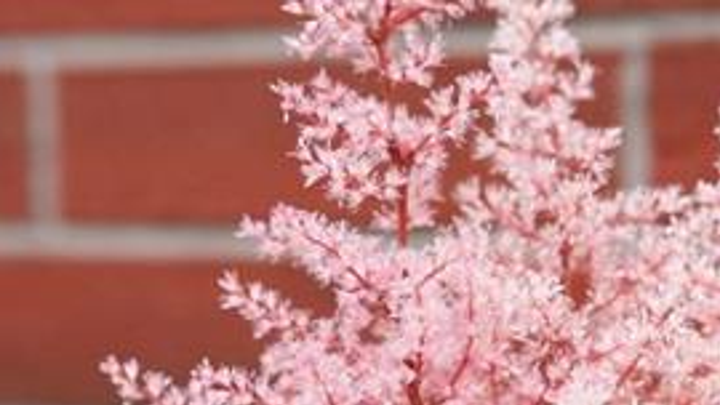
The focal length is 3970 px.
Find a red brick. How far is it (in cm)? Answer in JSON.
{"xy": [196, 145], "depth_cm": 161.3}
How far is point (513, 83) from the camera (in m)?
1.093
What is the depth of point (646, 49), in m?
1.479
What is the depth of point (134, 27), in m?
1.629
